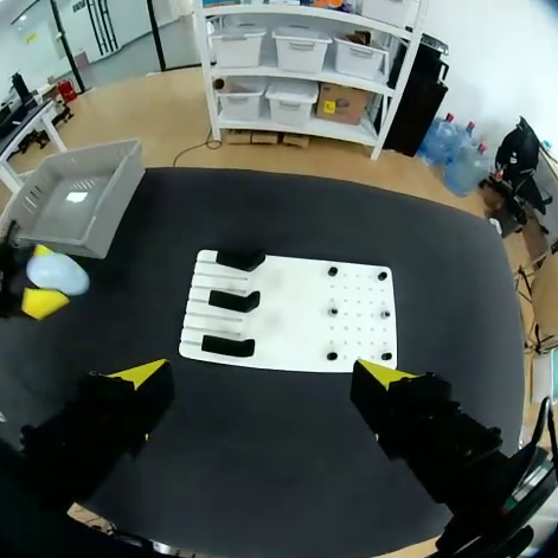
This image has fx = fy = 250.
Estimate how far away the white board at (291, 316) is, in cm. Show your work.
Actual size ≈ 15.6 cm
Edge pixels: (286, 369), (297, 258)
Size in the image = sqrt((297 - 286)^2 + (369 - 258)^2) = 112 px
Distance = focal length * actual size / size in the image = 250 * 15.6 / 112 = 34.8 cm
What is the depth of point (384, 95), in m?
1.215
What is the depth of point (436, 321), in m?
0.332
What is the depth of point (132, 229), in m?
0.390
